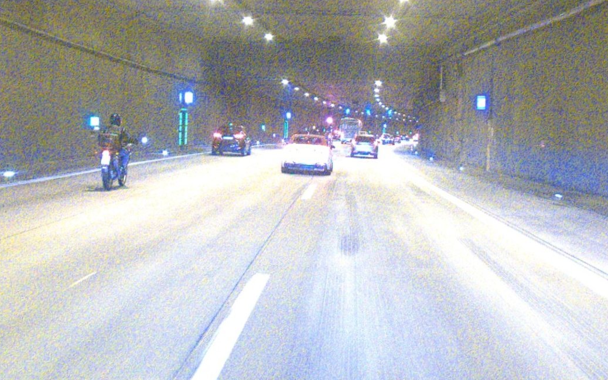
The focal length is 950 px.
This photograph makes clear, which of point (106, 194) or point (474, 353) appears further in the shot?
point (106, 194)

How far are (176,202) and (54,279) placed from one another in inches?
391

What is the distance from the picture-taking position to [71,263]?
1101cm

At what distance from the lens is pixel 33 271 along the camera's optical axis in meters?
10.4

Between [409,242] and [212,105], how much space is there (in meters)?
53.4

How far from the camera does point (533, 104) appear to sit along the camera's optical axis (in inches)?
1275

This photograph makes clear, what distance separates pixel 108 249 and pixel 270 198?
972 cm

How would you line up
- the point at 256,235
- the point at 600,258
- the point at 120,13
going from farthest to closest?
the point at 120,13 → the point at 256,235 → the point at 600,258

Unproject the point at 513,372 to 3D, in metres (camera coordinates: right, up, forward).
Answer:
(1.37, -1.14, 6.18)

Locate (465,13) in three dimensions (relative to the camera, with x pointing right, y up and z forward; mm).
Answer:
(7051, 7320, 40526)

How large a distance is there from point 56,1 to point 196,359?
27.2 m

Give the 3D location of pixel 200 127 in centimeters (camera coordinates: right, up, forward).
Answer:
(-663, 386, 6160)

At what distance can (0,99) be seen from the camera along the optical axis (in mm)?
26852

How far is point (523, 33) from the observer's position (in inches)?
1337

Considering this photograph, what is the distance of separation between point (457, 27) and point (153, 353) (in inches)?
1646

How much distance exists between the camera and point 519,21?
114ft

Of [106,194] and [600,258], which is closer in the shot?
[600,258]

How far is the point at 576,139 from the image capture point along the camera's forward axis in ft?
85.8

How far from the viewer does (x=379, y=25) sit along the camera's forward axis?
1901 inches

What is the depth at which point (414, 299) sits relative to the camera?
8.84m

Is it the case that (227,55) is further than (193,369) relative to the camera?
Yes

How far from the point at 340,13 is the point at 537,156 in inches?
539

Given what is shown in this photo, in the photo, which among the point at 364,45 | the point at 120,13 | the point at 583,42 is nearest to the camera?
the point at 583,42
